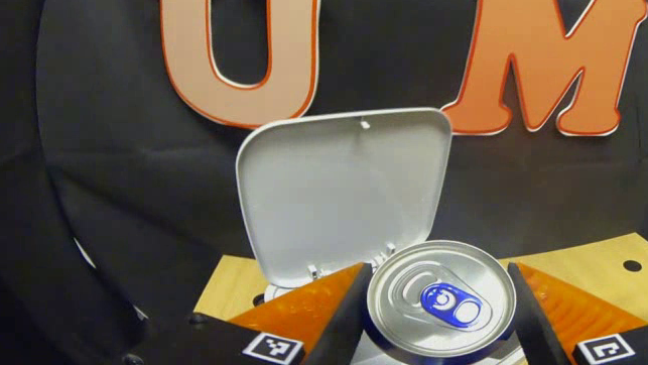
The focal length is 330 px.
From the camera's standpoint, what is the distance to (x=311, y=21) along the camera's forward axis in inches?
14.83

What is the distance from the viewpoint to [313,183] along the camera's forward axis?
10.94 inches

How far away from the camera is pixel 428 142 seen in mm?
296

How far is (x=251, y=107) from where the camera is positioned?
464mm

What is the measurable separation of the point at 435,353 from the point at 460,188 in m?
0.459

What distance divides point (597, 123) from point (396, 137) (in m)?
0.429

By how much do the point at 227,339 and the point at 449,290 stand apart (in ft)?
0.287

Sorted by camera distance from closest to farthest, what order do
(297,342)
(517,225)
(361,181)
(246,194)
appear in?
(297,342), (246,194), (361,181), (517,225)

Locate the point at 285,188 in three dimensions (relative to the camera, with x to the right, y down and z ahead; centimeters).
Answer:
(-3.2, 0.6, 26.9)

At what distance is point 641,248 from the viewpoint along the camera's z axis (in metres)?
0.546

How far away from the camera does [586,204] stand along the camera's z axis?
1.740 feet

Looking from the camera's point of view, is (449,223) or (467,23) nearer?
(467,23)

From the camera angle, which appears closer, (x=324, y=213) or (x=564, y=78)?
(x=324, y=213)

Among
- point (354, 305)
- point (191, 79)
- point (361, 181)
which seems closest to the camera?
point (354, 305)

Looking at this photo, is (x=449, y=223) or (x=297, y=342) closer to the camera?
(x=297, y=342)

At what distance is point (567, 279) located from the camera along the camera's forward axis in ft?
1.825

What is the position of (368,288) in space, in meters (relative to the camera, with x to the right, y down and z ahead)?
(0.016, 0.052, 0.131)

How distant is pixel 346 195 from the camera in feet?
0.984

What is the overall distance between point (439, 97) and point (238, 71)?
30.0 centimetres

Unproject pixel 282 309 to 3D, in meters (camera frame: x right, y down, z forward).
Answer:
(-0.019, 0.055, 0.116)

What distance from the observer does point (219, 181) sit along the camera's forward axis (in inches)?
22.91

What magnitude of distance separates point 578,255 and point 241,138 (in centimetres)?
81.5

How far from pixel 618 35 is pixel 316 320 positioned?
1.955ft
